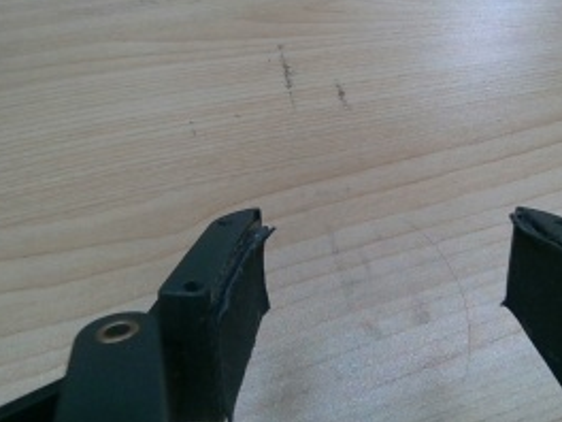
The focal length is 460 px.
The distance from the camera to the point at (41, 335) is 15.5 centimeters.
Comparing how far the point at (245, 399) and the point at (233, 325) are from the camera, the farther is the point at (245, 399).
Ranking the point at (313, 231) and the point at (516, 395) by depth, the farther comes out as the point at (313, 231).
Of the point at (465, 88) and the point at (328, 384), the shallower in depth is the point at (328, 384).
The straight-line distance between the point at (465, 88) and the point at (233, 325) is 16.1 centimeters.
